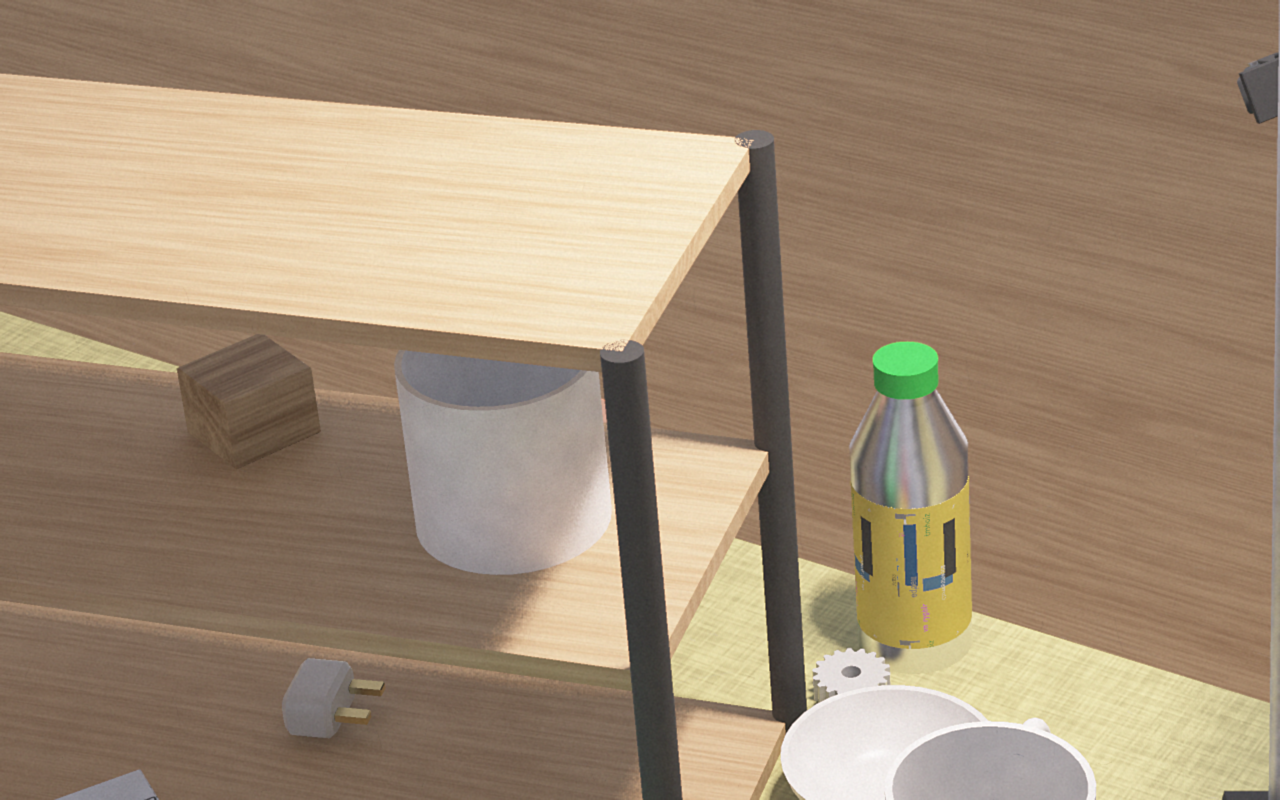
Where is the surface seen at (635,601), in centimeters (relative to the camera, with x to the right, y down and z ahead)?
(-0.2, 7.9, 125.6)

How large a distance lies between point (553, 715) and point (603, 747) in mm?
36

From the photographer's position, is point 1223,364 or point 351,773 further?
point 1223,364

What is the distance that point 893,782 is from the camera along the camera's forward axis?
1.329m

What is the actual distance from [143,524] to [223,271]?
0.172 m

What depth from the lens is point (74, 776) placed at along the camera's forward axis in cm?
150.2

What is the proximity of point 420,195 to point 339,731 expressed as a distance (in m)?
0.315

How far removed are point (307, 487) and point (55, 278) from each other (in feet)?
0.600

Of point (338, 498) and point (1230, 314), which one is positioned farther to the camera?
point (1230, 314)

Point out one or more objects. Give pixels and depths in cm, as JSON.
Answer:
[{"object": "mug", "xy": [503, 461], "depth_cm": 132.0}, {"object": "bottle", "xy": [911, 518], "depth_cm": 149.0}]

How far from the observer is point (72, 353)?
6.091 ft

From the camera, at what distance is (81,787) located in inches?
58.84

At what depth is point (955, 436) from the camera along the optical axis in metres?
1.489

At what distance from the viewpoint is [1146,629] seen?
8.481 feet

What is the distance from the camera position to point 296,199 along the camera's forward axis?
1.326 metres

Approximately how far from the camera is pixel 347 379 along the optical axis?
3008 mm

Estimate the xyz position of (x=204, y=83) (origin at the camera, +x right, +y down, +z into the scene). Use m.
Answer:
(-0.488, -0.354, 3.572)

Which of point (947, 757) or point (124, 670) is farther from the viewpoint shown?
point (124, 670)
